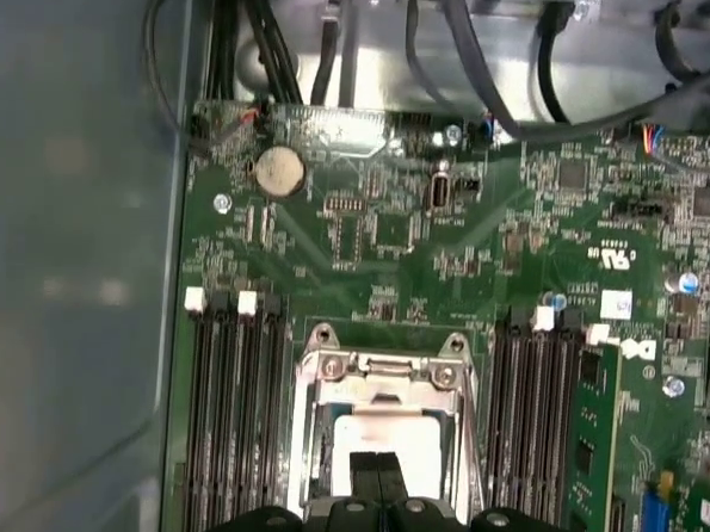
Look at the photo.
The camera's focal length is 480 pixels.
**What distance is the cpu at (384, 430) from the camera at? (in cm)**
18.7

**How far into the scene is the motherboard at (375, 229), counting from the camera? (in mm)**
199

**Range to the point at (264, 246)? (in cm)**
19.8

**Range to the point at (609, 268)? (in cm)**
20.0

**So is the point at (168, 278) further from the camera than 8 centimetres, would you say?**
Yes

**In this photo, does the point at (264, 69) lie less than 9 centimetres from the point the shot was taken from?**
No

